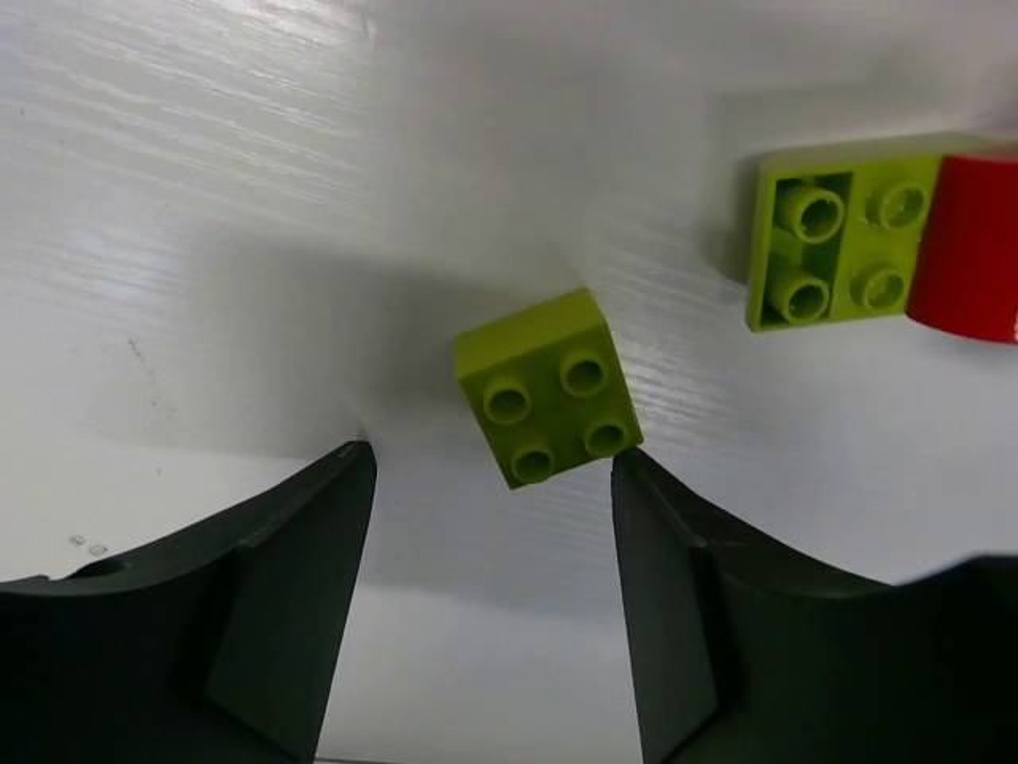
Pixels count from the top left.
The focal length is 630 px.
**Question:** Give me the width of the lime green plastic brick at (538, 373), please. Measure in inches. Return JSON.
**Answer:** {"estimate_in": 1.2}

**Question:** At what distance from the camera does the lime green plastic brick at (538, 373) appear in inches? Return JSON.
**Answer:** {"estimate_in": 4.8}

